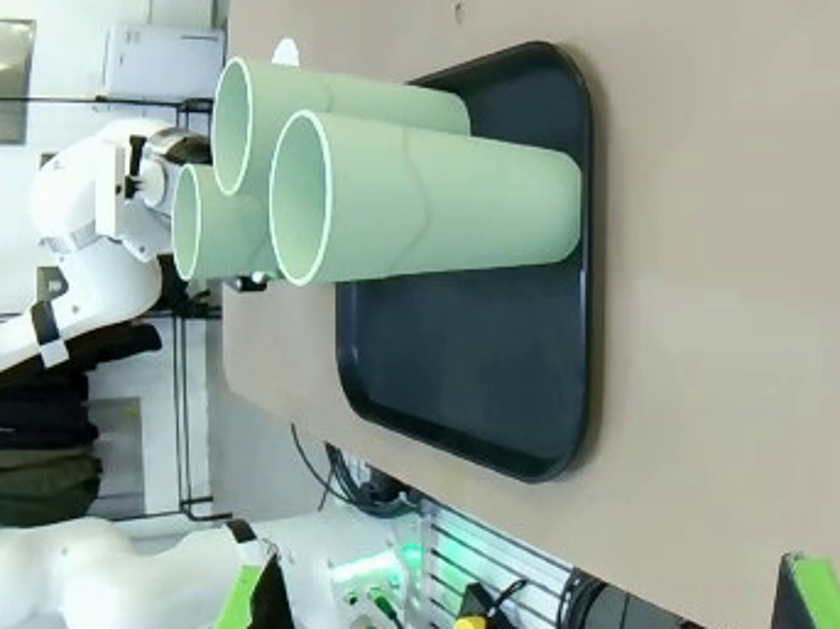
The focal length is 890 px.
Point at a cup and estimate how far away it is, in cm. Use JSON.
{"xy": [373, 199], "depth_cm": 40.8}
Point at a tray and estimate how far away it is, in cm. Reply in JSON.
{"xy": [466, 363], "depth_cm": 61.2}
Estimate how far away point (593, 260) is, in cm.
49.0
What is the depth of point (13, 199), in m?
3.615
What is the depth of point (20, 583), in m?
0.793
